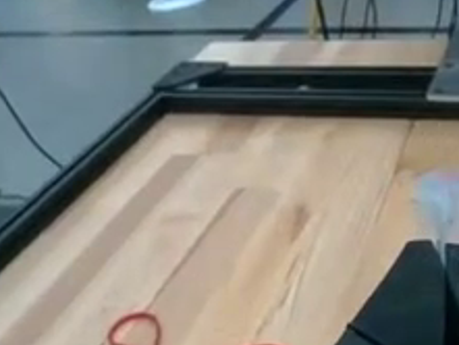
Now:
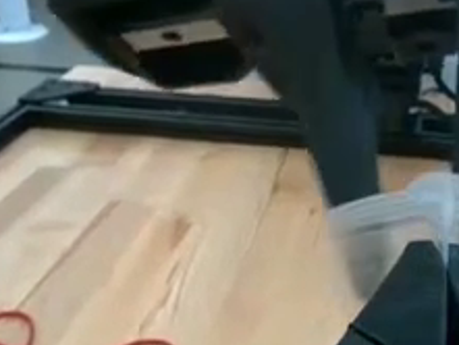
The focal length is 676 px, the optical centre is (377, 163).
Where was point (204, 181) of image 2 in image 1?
[326, 163]
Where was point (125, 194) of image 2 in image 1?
[249, 181]
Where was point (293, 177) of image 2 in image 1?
[418, 153]
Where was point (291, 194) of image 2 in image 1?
[414, 173]
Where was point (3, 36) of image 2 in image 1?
[167, 3]
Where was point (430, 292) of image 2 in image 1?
on the gripper
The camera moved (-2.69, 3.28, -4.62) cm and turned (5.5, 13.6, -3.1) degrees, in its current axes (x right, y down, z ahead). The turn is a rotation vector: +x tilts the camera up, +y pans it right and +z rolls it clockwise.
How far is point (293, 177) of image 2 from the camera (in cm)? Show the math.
Same point in image 1: (418, 153)
Lens distortion: small
With the camera's turn undone = (418, 153) rotated by (-5.5, -13.6, 3.1) degrees = (255, 216)
Disparity in y = 216 − 177 = 39 px
Pixels from centre = 216 − 163 = 53 px
Depth = (focal length × move down − pixels from centre × move ahead) / disparity = (676 × 3.28 − 53 × (-4.62)) / 39 = (2217.28 − (-244.86)) / 39 = 2462.14 / 39 = 63.1 cm
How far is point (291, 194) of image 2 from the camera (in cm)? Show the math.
Same point in image 1: (414, 173)
Lens distortion: small
With the camera's turn undone = (414, 173) rotated by (-5.5, -13.6, 3.1) degrees = (249, 237)
Disparity in y = 237 − 194 = 43 px
Pixels from centre = 237 − 163 = 74 px
Depth = (focal length × move down − pixels from centre × move ahead) / disparity = (676 × 3.28 − 74 × (-4.62)) / 43 = (2217.28 − (-341.88)) / 43 = 2559.16 / 43 = 59.5 cm
